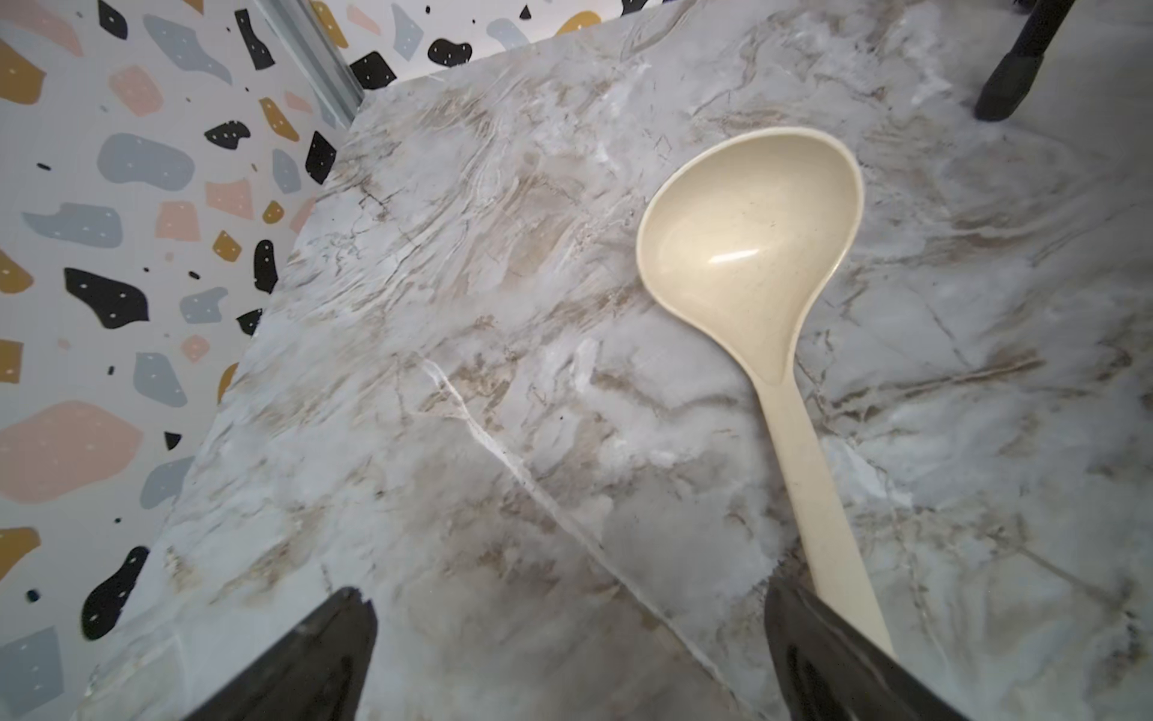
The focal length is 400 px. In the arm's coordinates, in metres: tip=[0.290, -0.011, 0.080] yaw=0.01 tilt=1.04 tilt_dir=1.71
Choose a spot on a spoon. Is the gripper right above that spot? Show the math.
Spoon: at (750, 221)
Where the gripper would land: (611, 620)
Gap right in the picture ~ 0.083 m
Gap up in the picture ~ 0.159 m
Picture right, in the arm's axes = (cos(yaw), sin(yaw)) = (cos(0.01), sin(0.01)) = (1.000, 0.010)
Picture up, in the arm's axes = (-sin(yaw), cos(yaw)) = (-0.010, 1.000)
Move = gap right * picture right + gap up * picture up = 0.083 * (1.000, 0.010) + 0.159 * (-0.010, 1.000) = (0.081, 0.160) m
New position = tip + move = (0.290, -0.011) + (0.081, 0.160) = (0.371, 0.149) m
Distance to move = sqrt(0.081**2 + 0.160**2) = 0.179 m
Lined up (within 0.02 m)? 0.179 >= 0.02, so no
